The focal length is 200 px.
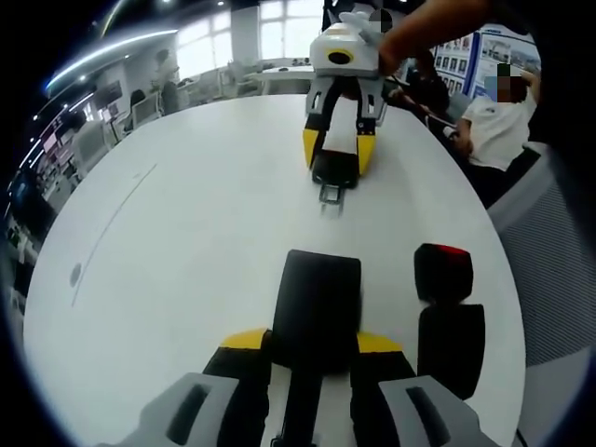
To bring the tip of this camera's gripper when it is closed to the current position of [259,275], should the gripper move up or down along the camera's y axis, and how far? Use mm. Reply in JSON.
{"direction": "up", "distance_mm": 30}

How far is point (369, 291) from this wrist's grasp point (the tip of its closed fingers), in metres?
0.06

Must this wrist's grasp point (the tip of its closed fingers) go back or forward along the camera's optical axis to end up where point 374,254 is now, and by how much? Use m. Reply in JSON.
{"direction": "forward", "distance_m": 0.048}

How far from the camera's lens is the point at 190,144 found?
31.6 cm

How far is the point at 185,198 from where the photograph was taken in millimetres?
210

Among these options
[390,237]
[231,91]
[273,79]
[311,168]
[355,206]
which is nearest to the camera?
[390,237]

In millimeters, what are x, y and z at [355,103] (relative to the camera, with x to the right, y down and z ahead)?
(143, -406, 477)

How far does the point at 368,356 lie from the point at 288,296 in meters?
0.06

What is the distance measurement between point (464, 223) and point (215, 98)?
4.05 m

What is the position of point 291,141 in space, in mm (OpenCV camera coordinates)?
(-27, -160, 293)

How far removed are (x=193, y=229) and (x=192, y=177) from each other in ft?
0.36

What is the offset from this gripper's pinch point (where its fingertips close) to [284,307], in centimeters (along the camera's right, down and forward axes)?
(-1.7, -1.9, -0.7)

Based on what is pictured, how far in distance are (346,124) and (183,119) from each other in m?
0.53

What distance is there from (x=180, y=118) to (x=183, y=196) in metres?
0.54

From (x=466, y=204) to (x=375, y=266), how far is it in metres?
0.19

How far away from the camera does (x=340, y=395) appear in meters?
0.10

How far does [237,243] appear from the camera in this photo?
170 millimetres

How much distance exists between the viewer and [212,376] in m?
0.05

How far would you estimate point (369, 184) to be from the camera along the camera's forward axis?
0.731ft

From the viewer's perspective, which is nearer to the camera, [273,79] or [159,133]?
[159,133]

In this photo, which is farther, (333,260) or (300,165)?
(300,165)

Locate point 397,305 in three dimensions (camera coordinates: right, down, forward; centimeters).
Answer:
(6.9, 5.1, 13.5)

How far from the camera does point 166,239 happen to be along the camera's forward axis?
0.17m

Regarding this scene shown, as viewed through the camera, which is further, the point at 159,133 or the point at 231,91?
the point at 231,91

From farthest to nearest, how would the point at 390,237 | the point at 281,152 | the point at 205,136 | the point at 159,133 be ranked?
the point at 159,133 > the point at 205,136 > the point at 281,152 > the point at 390,237

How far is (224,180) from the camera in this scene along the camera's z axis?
0.23m

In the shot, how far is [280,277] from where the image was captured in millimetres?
151
